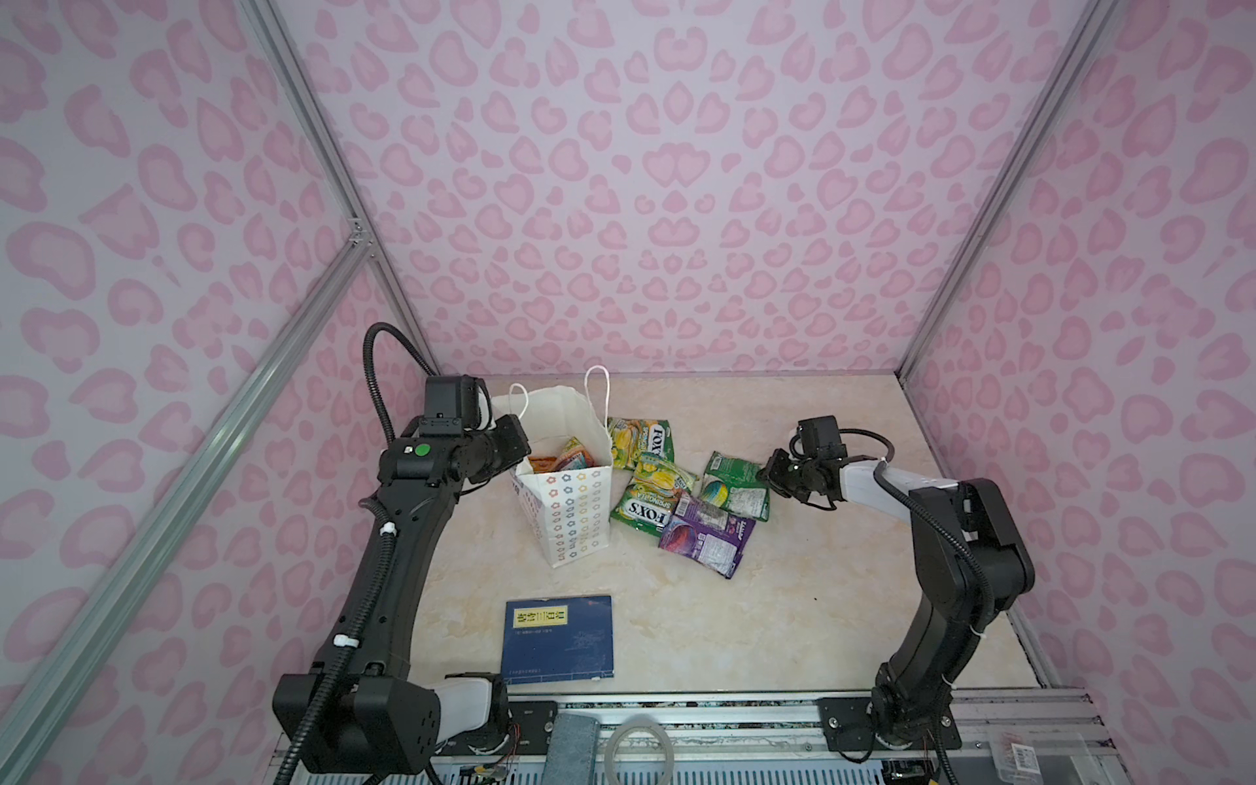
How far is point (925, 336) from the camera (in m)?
1.16
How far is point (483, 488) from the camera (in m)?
0.65
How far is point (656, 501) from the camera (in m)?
0.98
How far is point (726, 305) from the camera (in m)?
1.11
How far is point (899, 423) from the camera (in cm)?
114.5
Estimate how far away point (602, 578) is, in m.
0.90
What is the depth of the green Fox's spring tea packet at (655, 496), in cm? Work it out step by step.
Actual size ≈ 15.7 cm
Opposite edges: (639, 531), (671, 461)
Apparent size = √((671 - 639)² + (531 - 461)²) = 77 px
Focal length ≈ 490 px
Distance = focal length · actual size / apparent size = 490 · 15.7 / 77 = 99.9 cm
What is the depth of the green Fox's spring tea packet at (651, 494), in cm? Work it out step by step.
Actual size ≈ 10.6 cm
Opposite edges: (627, 483), (675, 505)
Apparent size = √((675 - 627)² + (505 - 483)²) = 53 px
Distance = focal length · actual size / apparent size = 490 · 10.6 / 53 = 98.0 cm
